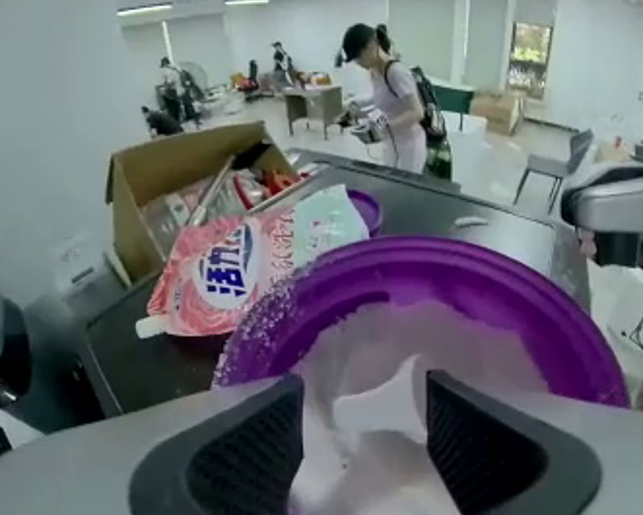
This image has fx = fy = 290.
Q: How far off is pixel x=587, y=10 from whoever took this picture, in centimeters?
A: roughly 241 cm
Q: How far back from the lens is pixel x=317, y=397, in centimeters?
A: roughly 16 cm
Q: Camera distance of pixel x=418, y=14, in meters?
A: roughly 4.17 m
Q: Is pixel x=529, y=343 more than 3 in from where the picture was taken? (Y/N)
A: Y
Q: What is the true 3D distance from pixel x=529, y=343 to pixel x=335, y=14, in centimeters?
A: roughly 642 cm
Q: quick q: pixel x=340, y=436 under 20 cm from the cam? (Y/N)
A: Y
